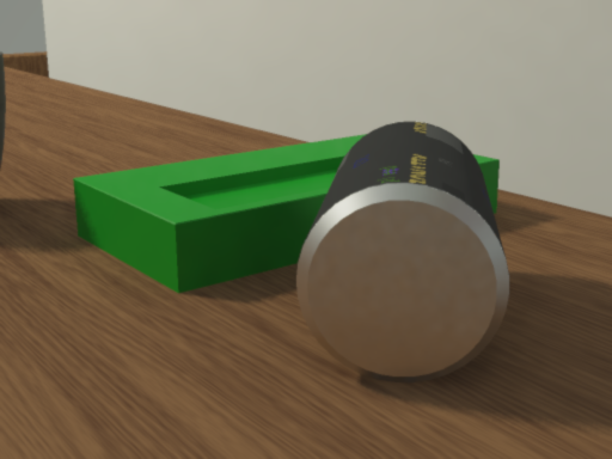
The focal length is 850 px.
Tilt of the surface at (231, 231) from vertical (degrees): 0
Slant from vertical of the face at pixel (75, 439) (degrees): 90
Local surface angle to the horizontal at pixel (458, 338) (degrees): 90
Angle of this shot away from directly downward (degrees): 73
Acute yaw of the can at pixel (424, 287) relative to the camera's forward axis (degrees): 8
